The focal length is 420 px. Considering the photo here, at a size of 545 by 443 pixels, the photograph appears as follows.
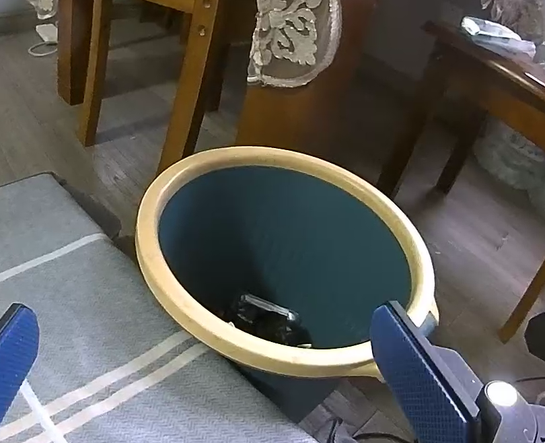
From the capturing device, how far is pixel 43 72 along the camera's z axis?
106.7 centimetres

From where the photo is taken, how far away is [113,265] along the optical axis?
307mm

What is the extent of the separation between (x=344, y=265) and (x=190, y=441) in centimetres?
28.7

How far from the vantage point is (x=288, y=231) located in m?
0.488

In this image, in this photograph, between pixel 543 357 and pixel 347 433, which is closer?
pixel 543 357

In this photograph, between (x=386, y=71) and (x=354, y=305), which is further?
(x=386, y=71)

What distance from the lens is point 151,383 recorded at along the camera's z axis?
0.245m

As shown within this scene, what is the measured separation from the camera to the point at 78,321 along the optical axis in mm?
262

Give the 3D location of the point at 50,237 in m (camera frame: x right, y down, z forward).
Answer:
(-0.184, 0.015, 0.310)

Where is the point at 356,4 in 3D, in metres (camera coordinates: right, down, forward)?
(0.102, -0.236, 0.410)

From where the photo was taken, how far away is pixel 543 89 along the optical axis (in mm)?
511

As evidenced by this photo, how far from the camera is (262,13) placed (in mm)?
445

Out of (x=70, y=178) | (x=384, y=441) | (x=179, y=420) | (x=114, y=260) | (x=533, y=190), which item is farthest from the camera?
(x=533, y=190)

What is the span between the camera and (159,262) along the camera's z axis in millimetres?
284

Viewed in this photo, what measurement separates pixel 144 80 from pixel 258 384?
1.102 metres

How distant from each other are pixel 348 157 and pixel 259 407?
88.4cm

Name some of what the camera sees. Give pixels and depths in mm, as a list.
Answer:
- bin (415, 257): 368 mm

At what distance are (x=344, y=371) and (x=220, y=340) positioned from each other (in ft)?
0.277
